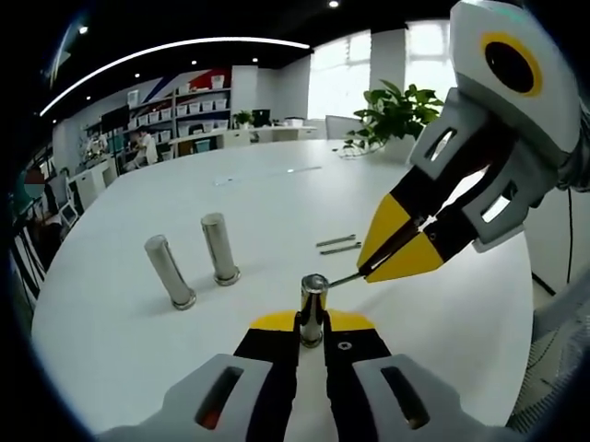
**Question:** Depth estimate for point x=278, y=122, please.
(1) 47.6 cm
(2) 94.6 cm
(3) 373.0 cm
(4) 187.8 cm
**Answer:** 3

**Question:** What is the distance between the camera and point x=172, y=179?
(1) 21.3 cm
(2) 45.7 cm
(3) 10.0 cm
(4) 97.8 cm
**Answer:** 2

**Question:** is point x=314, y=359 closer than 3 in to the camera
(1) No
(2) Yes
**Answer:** 1

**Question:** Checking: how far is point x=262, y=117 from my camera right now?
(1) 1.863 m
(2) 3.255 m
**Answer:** 2

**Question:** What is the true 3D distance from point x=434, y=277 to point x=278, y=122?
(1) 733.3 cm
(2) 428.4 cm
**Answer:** 2

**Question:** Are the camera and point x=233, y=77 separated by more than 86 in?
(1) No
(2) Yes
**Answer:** 2

